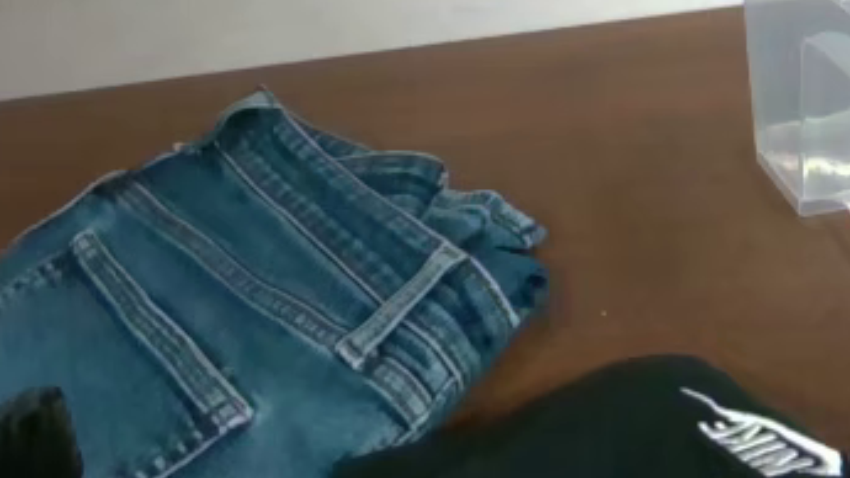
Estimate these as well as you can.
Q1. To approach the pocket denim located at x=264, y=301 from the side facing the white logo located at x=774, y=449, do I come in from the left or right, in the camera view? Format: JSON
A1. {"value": "right"}

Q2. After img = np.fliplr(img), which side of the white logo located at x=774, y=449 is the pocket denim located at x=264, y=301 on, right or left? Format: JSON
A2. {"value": "right"}

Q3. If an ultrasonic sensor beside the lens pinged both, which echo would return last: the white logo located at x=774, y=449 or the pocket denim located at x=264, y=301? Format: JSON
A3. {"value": "the pocket denim"}

